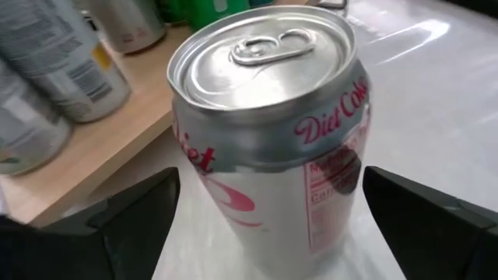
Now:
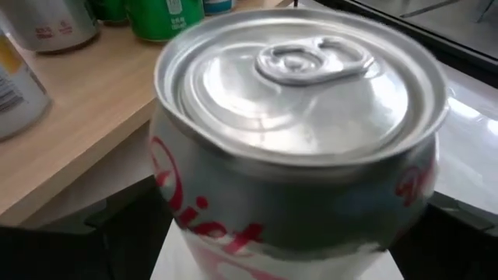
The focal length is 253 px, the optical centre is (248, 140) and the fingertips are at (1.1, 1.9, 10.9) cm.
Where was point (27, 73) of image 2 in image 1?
[115, 70]
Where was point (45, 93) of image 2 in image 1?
[127, 84]
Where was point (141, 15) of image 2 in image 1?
[194, 16]
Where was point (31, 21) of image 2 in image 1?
[118, 30]
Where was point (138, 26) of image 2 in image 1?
[192, 24]
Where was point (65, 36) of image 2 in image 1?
[142, 39]
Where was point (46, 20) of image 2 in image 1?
[127, 28]
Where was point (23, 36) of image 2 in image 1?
[114, 42]
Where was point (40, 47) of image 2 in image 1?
[125, 49]
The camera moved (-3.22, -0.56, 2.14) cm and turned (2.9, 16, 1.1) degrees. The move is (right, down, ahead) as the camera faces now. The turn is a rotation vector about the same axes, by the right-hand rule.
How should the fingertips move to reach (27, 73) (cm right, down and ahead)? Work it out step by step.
Same point in image 1: (115, 70)
Lens distortion: small
Without the rotation = (115, 70) rotated by (-2.9, -16, -1.1) degrees = (7, 74)
Parallax in x = 7 - 27 = -20 px
Pixels from centre = 7 - 248 = -241 px
Depth = (focal length * move right - pixels from centre * move ahead) / parallax = (253 * (-3.22) - (-241) * 2.14) / (-20) = (-814.66 - (-515.74)) / (-20) = -298.92 / (-20) = 14.9 cm
Right of the camera: about -13.2 cm
Down from the camera: about -4.0 cm
From the fingertips = (right, down, depth) - fingertips = (-13.2, -4.0, 14.9) - (1.1, 1.9, 10.9) = (-14.3, -5.9, 4.0) cm
If I closed now, would that point be between the fingertips? no
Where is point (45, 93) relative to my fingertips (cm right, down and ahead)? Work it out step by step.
Same point in image 1: (127, 84)
Lens distortion: small
Without the rotation = (127, 84) rotated by (-2.9, -16, -1.1) degrees = (25, 91)
Parallax in x = 25 - 45 = -20 px
Pixels from centre = 25 - 248 = -223 px
Depth = (focal length * move right - pixels from centre * move ahead) / parallax = (253 * (-3.22) - (-223) * 2.14) / (-20) = (-814.66 - (-477.22)) / (-20) = -337.44 / (-20) = 16.9 cm
Right of the camera: about -13.8 cm
Down from the camera: about -3.1 cm
From the fingertips = (right, down, depth) - fingertips = (-13.8, -3.1, 16.9) - (1.1, 1.9, 10.9) = (-14.9, -5.0, 6.0) cm
If I closed now, would that point be between the fingertips? no
